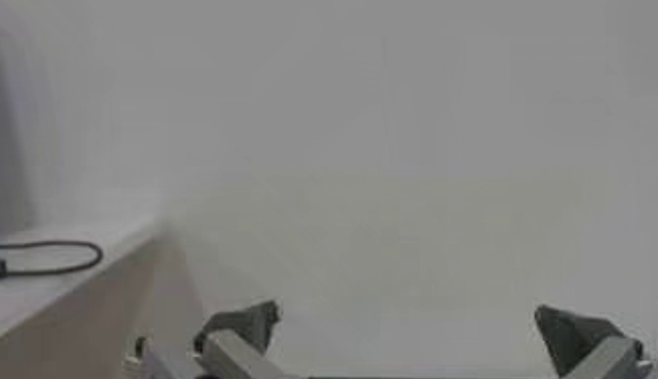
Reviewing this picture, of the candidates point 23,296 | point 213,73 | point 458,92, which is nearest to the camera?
point 23,296

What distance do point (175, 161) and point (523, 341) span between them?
15.74 inches

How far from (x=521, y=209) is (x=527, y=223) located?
0.60 inches

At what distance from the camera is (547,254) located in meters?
0.641

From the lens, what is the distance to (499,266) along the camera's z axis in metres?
0.653

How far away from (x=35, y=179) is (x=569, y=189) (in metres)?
0.559

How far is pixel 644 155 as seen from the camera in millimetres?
602

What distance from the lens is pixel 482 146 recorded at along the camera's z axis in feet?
2.078

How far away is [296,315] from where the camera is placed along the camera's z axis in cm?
71.0

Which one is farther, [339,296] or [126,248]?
[339,296]

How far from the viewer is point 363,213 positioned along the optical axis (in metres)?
0.672

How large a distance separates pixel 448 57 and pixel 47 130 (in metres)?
0.429

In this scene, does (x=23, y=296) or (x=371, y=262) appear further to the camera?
(x=371, y=262)

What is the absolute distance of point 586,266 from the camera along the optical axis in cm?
63.5

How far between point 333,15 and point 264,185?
184mm

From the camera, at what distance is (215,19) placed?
2.185 ft

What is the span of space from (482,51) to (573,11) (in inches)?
3.58

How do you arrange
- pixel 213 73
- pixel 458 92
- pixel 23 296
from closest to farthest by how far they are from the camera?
pixel 23 296
pixel 458 92
pixel 213 73

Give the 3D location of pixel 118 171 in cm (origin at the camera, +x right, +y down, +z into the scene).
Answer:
(-22.0, -2.0, 72.0)

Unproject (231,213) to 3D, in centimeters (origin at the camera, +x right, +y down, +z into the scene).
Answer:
(-9.9, 2.4, 70.2)

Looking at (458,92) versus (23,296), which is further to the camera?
(458,92)

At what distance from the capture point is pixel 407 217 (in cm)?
66.3

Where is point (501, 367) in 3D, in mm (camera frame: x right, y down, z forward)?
(175, 180, 674)
